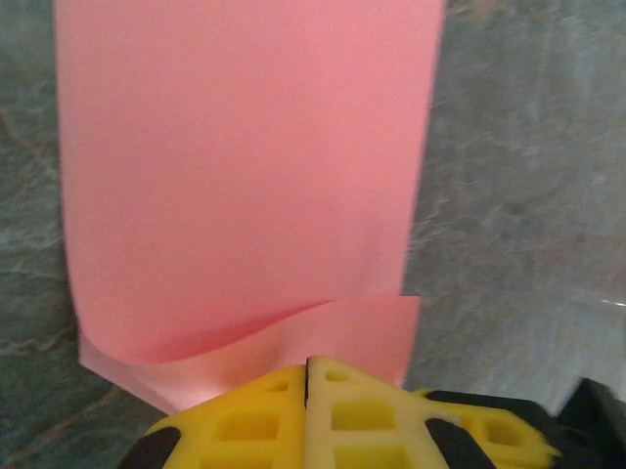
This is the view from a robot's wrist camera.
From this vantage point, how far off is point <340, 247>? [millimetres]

114 mm.

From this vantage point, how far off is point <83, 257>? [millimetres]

70 mm.

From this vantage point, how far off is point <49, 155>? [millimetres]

63 mm.

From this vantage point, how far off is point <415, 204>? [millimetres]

133 mm.

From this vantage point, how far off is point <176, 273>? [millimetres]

82 mm.

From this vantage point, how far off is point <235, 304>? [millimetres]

94 mm.

